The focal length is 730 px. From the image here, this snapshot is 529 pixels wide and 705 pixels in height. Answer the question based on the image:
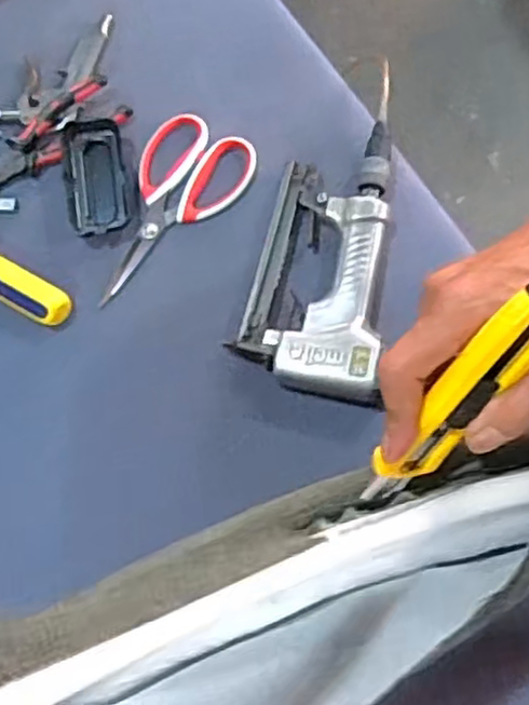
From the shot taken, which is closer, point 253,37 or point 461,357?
point 461,357

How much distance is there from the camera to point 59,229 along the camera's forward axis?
661 mm

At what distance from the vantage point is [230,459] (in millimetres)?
610

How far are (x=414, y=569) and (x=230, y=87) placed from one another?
0.512m

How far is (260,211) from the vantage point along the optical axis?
64.8 cm

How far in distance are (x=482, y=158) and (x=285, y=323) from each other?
3.457 feet

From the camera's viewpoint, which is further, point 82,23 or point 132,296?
point 82,23

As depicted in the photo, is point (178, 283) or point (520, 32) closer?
point (178, 283)

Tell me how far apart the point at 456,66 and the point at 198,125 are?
108.3cm

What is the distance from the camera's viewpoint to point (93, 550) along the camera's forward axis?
0.593 metres

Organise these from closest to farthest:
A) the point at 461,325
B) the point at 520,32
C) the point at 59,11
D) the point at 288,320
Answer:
the point at 461,325
the point at 288,320
the point at 59,11
the point at 520,32

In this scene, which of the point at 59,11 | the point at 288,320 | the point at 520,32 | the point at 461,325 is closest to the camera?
the point at 461,325

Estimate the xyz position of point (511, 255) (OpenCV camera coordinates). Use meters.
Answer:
(0.119, -0.047, 0.336)

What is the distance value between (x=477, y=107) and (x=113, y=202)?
1116 mm

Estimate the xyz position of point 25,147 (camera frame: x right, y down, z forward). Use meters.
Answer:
(-0.217, -0.189, 0.666)

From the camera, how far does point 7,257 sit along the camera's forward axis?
643 mm

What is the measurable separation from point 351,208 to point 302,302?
0.300 feet

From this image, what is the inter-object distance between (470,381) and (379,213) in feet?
1.030

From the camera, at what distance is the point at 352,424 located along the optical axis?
60.4 cm

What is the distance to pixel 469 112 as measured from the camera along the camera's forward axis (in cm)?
149.6

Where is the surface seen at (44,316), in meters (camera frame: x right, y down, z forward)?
(-0.178, -0.033, 0.616)

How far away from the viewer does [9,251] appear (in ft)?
2.160

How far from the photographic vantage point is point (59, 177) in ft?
2.191
